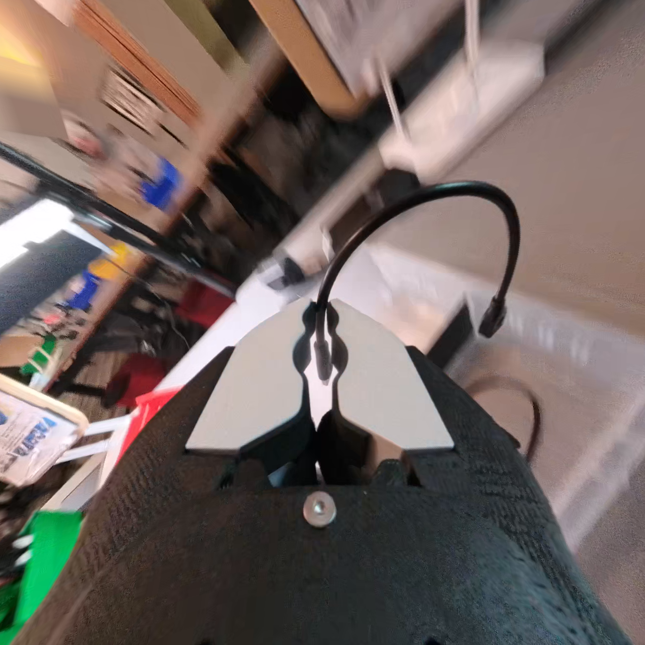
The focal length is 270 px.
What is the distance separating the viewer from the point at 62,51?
2.574m

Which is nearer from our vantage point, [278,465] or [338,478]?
[278,465]

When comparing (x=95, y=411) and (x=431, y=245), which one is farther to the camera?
(x=95, y=411)

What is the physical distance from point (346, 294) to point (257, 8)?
37.4 centimetres

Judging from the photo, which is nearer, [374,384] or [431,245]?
[374,384]

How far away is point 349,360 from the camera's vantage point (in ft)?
0.291

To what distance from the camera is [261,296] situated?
2.075ft

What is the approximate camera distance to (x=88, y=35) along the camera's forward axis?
5.354ft

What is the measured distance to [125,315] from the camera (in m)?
2.111

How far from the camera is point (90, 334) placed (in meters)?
1.888

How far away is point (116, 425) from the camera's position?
0.707m

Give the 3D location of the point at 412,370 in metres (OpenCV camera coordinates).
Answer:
(0.028, 0.015, 0.085)

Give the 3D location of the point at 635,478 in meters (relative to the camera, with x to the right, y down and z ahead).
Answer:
(0.244, 0.122, 0.211)

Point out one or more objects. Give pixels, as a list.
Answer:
- short black USB cable (421, 194)
- clear plastic bin (558, 349)

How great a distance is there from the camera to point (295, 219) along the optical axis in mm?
2063

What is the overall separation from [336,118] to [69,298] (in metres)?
2.261

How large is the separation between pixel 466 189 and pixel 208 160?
1626mm

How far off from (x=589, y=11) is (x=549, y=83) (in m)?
0.117
